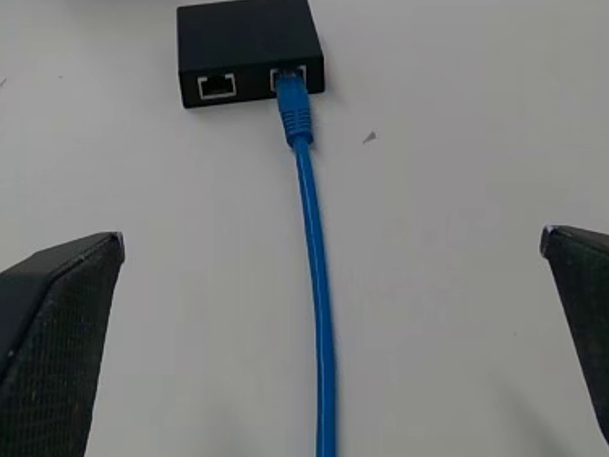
Determine whether the surface at <195, 104> is located at a distance greater than 39 centimeters from the camera. Answer yes or no.
No.

In this picture, how far from the camera is the surface at <358, 273>?
Approx. 19.5 centimeters.

How much distance separates the camera from the surface at <49, 310>?
Approx. 7.1 centimeters.

